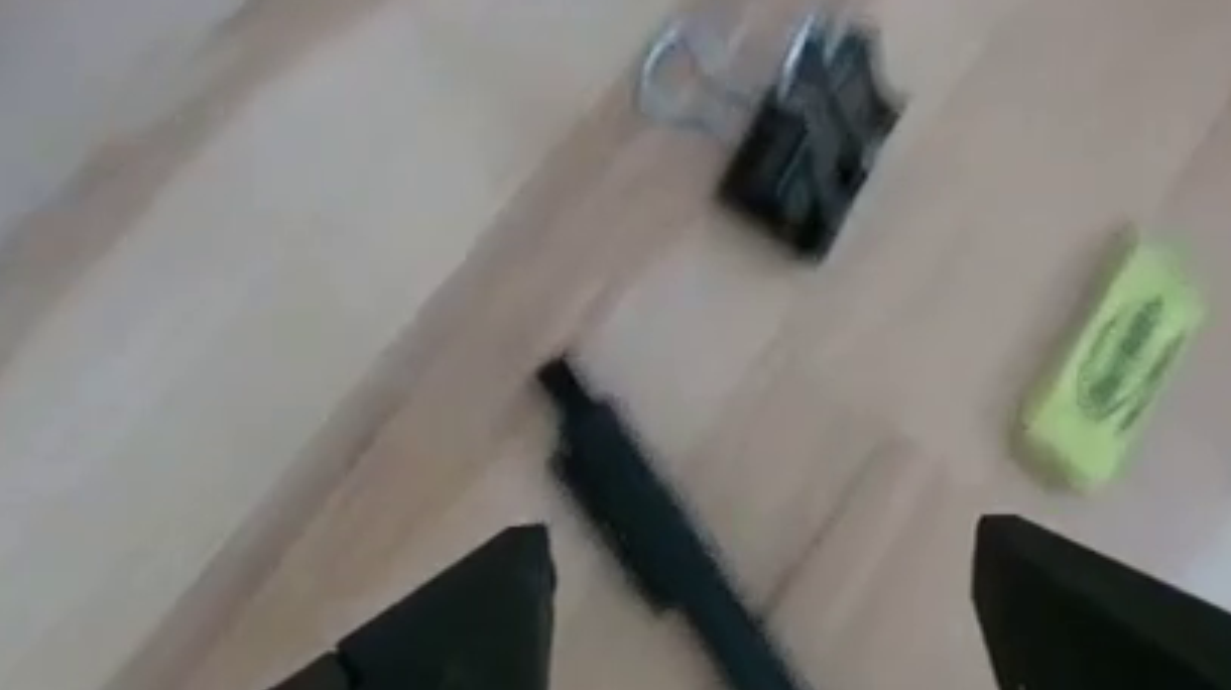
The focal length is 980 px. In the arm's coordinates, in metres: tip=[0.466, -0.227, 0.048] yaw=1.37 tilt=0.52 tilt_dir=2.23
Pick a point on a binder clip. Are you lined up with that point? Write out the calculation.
Binder clip: pixel (806, 122)
Going straight down, the gripper lands at: (625, 512)
Error right in the image ~ 0.034 m
Error up in the image ~ 0.066 m
Image right, in the arm's axes = (cos(yaw), sin(yaw)) = (cos(1.37), sin(1.37)) = (0.199, 0.980)
Image up, in the arm's axes = (-sin(yaw), cos(yaw)) = (-0.980, 0.199)
Move = error right * image right + error up * image up = 0.034 * (0.199, 0.980) + 0.066 * (-0.980, 0.199) = (-0.058, 0.046) m
New position = tip + move = (0.466, -0.227) + (-0.058, 0.046) = (0.408, -0.181) m
Length of the move = sqrt((-0.058)**2 + 0.046**2) = 0.074 m
Lined up (within 0.02 m)? 0.074 >= 0.02, so no
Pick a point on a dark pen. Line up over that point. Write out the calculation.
Dark pen: pixel (706, 627)
Going straight down, the gripper lands at: (625, 512)
Error right in the image ~ 0.013 m
Error up in the image ~ -0.019 m
Image right, in the arm's axes = (cos(yaw), sin(yaw)) = (cos(1.37), sin(1.37)) = (0.199, 0.980)
Image up, in the arm's axes = (-sin(yaw), cos(yaw)) = (-0.980, 0.199)
Move = error right * image right + error up * image up = 0.013 * (0.199, 0.980) + (-0.019) * (-0.980, 0.199) = (0.021, 0.009) m
New position = tip + move = (0.466, -0.227) + (0.021, 0.009) = (0.487, -0.218) m
Length of the move = sqrt(0.021**2 + 0.009**2) = 0.023 m
Lined up already (within 0.02 m)? 0.023 >= 0.02, so no
